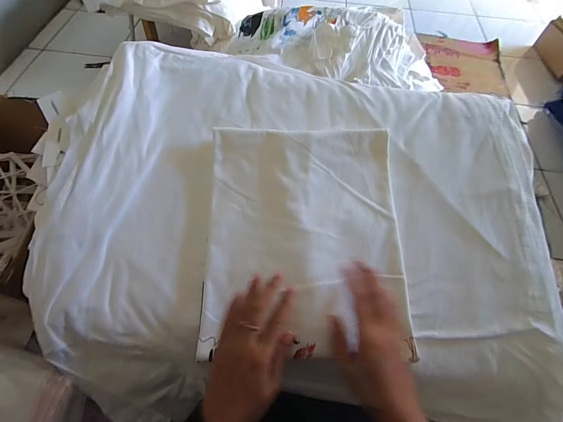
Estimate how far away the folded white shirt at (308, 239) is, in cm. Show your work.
Endpoints: (307, 131), (307, 358)
Real size ≈ 31.7 cm
Size in pixels = 358 - 131 = 227 px
Focal length ≈ 300 px
Depth = focal length * real size / size in pixels = 300 * 31.7 / 227 = 41.9 cm
